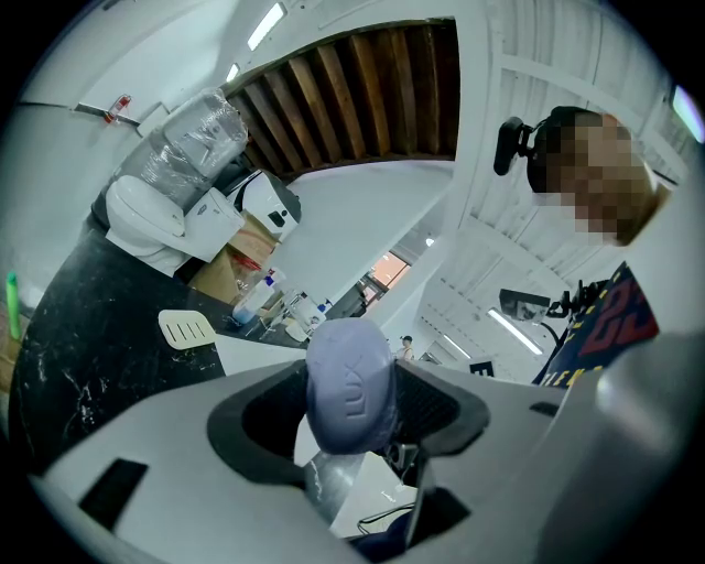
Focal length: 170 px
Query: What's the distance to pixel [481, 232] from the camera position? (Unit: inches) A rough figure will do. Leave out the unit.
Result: 65
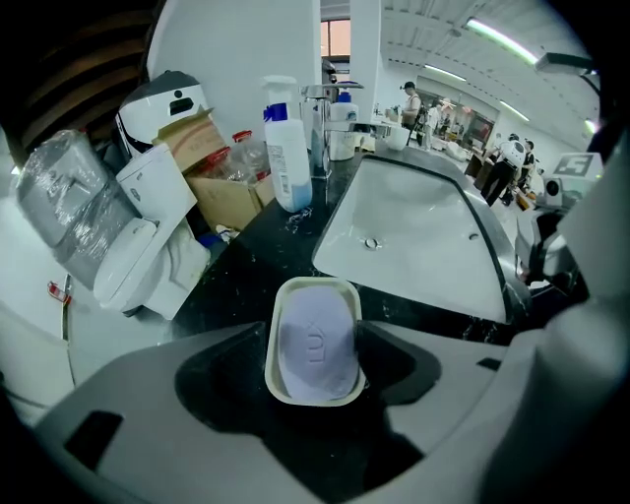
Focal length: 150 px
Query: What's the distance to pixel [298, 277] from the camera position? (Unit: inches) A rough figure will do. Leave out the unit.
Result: 6
